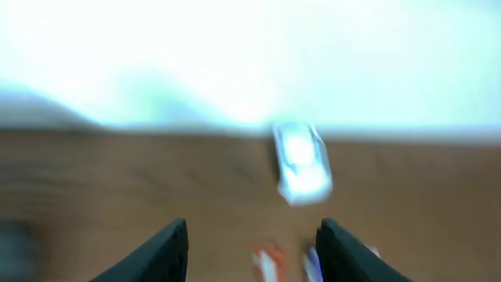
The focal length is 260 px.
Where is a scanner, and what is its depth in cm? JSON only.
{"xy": [301, 160], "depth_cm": 48.6}
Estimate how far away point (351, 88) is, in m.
0.514
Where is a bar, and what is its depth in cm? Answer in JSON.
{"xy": [268, 262], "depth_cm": 43.4}
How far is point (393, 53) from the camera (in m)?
0.450
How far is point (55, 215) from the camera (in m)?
0.410
